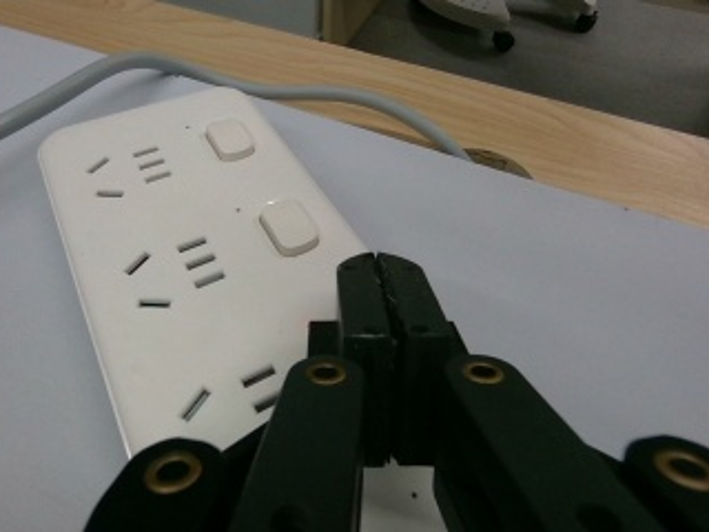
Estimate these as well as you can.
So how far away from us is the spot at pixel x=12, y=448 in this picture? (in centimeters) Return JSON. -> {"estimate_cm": 11.7}
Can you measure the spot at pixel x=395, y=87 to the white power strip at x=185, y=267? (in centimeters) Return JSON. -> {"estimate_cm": 18.9}
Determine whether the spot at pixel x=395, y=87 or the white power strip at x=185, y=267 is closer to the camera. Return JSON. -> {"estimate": "white power strip at x=185, y=267"}
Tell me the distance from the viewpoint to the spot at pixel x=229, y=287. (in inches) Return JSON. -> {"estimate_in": 4.6}
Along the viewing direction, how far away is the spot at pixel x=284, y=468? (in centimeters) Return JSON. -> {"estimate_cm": 5.2}
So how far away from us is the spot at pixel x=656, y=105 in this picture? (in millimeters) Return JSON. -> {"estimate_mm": 1418}
